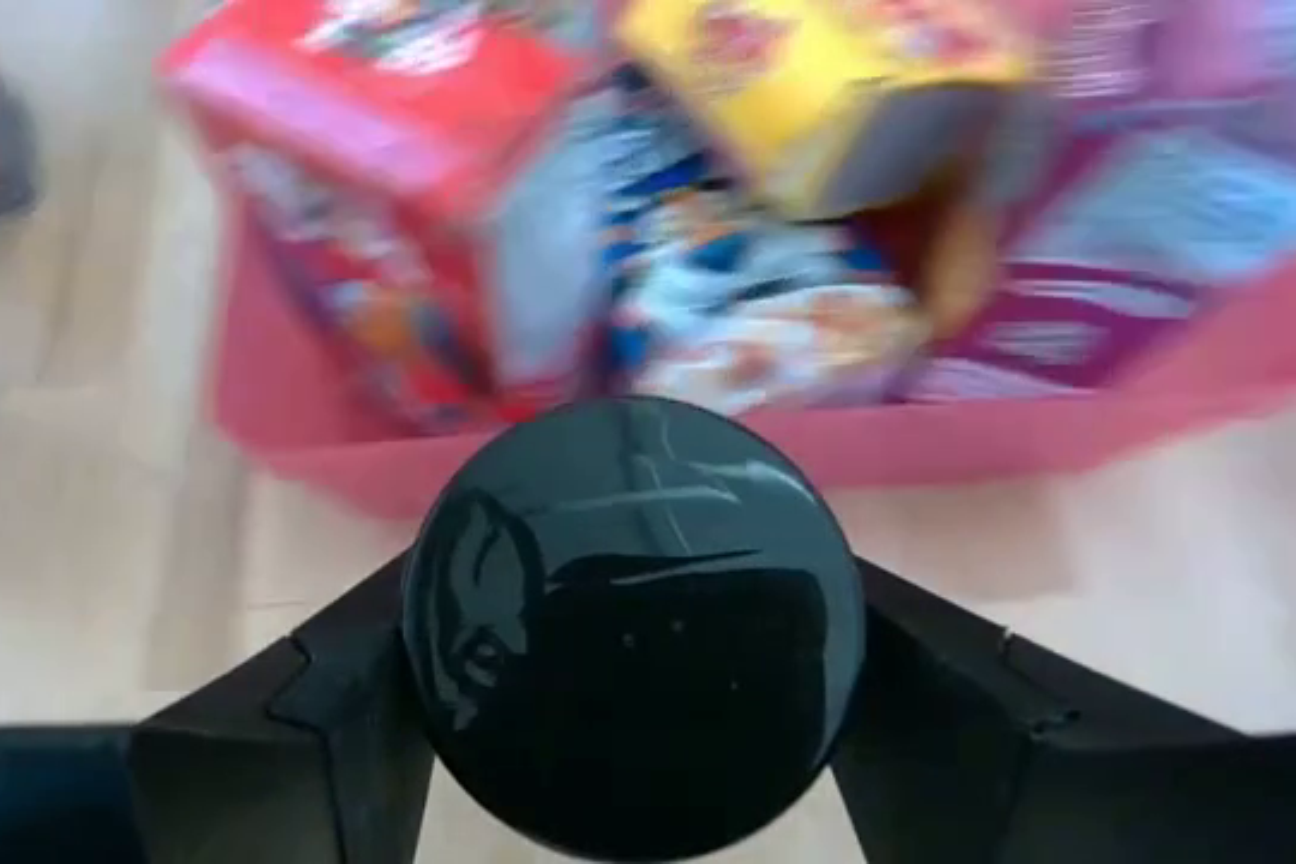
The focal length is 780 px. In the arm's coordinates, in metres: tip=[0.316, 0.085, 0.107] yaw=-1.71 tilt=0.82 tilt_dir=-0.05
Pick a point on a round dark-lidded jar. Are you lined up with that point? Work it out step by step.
Round dark-lidded jar: pixel (632, 630)
Where the gripper would land if it went straight down: (613, 569)
Error right in the image ≈ 0.001 m
Error up in the image ≈ -0.016 m
Image right, in the arm's axes = (cos(yaw), sin(yaw)) = (cos(-1.71), sin(-1.71)) = (-0.139, -0.990)
Image up, in the arm's axes = (-sin(yaw), cos(yaw)) = (0.990, -0.139)
Move = error right · image right + error up · image up = 0.001 · (-0.139, -0.990) + (-0.016) · (0.990, -0.139) = (-0.016, 0.001) m
New position = tip + move = (0.316, 0.085) + (-0.016, 0.001) = (0.300, 0.086) m
Length of the move = √((-0.016)² + 0.001²) = 0.016 m
Lined up (within 0.02 m)? 0.016 < 0.02, so yes
